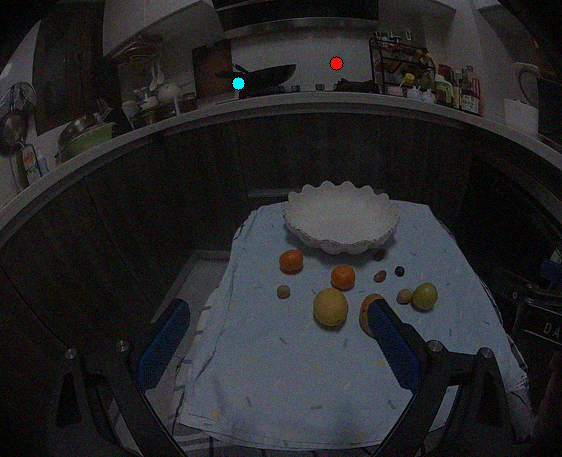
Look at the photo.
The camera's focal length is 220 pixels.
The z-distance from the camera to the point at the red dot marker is 92 centimetres.
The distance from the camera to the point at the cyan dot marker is 84 centimetres.
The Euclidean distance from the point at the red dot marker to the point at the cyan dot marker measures 60 centimetres.
